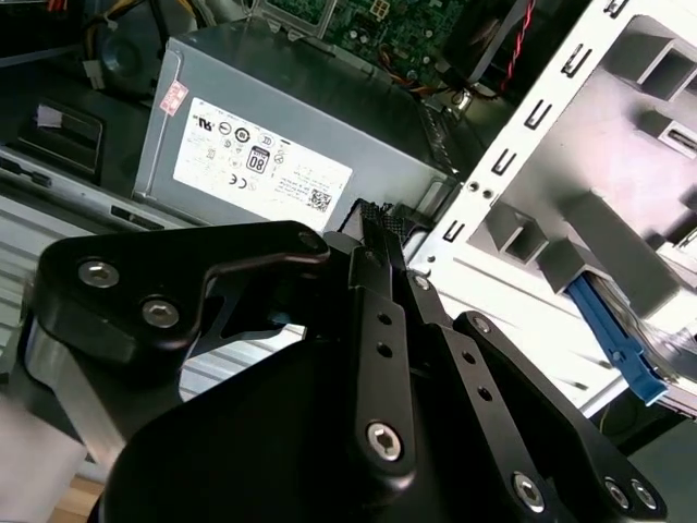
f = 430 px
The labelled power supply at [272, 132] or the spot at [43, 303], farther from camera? The labelled power supply at [272, 132]
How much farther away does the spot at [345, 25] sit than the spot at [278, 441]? About 22.5 centimeters
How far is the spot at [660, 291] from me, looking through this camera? About 25.3 centimeters
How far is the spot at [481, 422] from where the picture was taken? About 7.4 centimeters
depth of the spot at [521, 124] About 17.2 centimeters
